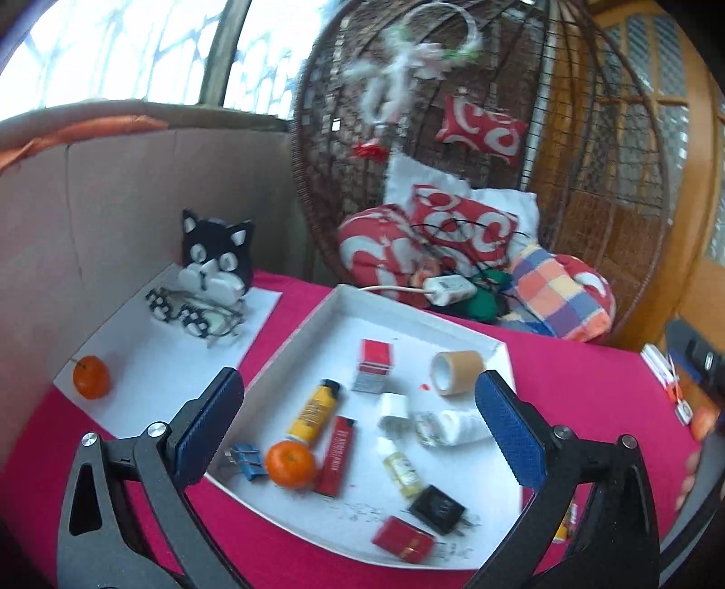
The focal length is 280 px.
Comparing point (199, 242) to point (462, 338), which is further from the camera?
point (462, 338)

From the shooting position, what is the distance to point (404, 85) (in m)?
0.453

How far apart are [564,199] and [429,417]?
0.958m

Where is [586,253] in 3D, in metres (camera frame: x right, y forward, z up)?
(0.729, 0.670, 0.138)

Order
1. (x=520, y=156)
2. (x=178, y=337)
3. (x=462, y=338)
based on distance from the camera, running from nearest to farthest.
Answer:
(x=178, y=337) < (x=462, y=338) < (x=520, y=156)

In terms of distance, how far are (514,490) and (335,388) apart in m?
0.204

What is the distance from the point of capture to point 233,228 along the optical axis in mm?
307

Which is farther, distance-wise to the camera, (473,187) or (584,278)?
(473,187)

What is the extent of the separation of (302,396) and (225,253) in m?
0.202

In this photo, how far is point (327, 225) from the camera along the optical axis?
1.749ft

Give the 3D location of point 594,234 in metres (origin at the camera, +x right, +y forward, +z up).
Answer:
(0.761, 0.648, 0.201)

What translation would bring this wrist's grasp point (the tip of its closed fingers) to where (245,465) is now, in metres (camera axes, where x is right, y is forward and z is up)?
(-0.090, 0.049, -0.100)

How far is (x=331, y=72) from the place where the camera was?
18.17 inches

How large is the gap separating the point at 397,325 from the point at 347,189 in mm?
463

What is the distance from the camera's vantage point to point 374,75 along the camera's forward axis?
489 millimetres

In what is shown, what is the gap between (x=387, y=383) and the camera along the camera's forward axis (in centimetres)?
30.7

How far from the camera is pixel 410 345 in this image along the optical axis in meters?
0.374

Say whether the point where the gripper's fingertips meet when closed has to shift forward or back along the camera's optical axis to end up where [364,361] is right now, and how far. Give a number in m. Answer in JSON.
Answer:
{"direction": "forward", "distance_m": 0.133}

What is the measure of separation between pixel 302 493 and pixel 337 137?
67.2 cm

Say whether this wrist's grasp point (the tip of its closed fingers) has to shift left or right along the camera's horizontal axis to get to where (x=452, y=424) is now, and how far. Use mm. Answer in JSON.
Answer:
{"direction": "right", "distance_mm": 87}

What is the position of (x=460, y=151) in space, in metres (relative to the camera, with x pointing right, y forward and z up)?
(0.377, 0.887, 0.538)

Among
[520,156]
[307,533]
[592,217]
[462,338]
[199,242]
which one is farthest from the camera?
[520,156]

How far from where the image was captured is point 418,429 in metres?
0.250

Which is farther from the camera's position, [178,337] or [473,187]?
[473,187]

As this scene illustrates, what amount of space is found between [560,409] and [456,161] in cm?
90.6

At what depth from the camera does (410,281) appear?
0.492 meters

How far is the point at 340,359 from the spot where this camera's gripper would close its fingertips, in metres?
0.200
